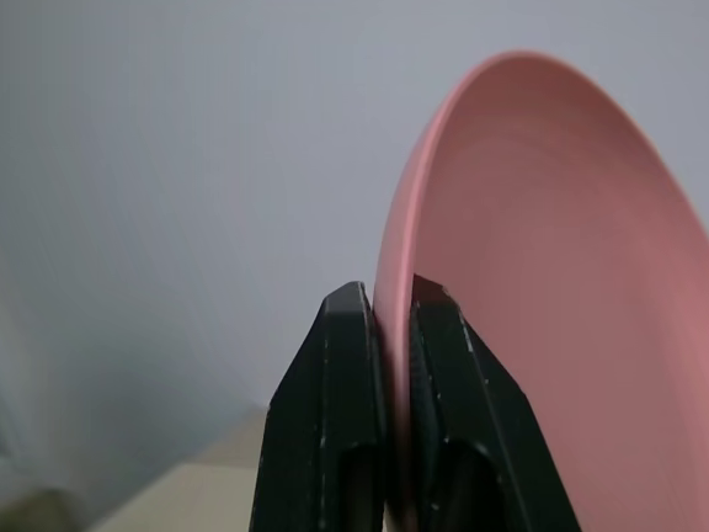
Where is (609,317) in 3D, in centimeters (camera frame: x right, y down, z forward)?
(9.3, 1.9, 18.0)

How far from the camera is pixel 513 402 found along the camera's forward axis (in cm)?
6.5

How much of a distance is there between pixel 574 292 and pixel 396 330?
0.12 meters

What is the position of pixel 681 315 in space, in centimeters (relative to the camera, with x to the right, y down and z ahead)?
(12.8, 1.9, 19.4)

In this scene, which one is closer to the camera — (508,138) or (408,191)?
(408,191)

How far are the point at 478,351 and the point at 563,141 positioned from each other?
124 millimetres

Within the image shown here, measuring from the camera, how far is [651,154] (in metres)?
0.19

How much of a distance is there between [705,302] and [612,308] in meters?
0.04

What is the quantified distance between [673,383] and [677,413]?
0.01 m

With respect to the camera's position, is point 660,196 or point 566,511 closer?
point 566,511

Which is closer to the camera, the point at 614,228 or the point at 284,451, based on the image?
the point at 284,451

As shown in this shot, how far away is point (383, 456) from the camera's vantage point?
2.39 inches

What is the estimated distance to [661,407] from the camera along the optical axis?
0.18m

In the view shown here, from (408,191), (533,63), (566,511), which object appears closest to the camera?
(566,511)

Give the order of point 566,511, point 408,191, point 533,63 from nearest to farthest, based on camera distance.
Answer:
point 566,511 < point 408,191 < point 533,63

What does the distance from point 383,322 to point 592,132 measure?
135 millimetres

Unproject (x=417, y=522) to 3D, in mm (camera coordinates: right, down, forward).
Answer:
(9, 35, 67)

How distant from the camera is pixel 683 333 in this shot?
0.19 meters

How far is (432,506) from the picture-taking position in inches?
2.50

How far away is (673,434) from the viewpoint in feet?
0.58

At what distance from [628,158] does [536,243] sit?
0.191 feet

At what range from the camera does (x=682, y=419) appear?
183 mm

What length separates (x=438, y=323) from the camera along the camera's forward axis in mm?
73
